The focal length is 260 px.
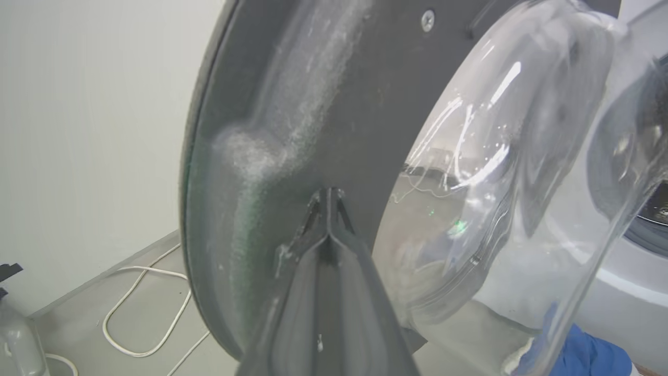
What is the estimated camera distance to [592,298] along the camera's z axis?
1.444 feet

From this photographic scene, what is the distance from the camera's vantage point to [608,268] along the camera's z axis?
41.8 cm

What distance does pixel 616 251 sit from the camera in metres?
0.403

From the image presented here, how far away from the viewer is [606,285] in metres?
0.419
